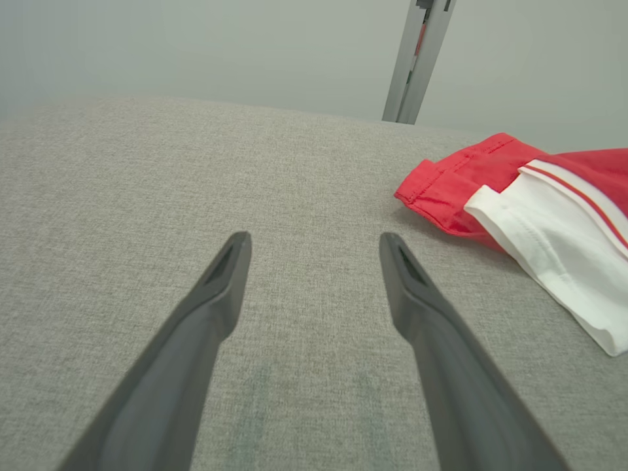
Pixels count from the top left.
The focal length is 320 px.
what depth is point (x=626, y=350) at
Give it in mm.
177 mm
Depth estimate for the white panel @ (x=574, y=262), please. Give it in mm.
201 mm
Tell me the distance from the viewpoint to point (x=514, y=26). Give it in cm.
55.7 cm
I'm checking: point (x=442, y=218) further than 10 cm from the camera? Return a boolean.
true
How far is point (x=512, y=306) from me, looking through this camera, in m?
0.189 m
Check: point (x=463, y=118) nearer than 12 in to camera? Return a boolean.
false
